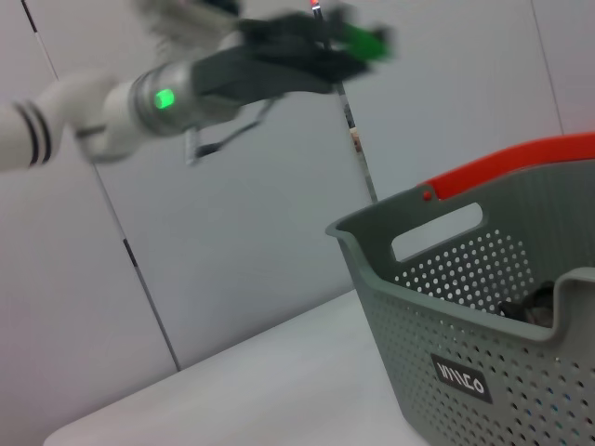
Between the spot at pixel (31,379) and the spot at pixel (545,131), what's closest to the camera? -> the spot at pixel (545,131)
Estimate depth: the spot at pixel (403,55). [mm] -> 782 millimeters
How far away does the spot at pixel (572,242) sit from the point where this was shot in mm? -> 551 millimeters
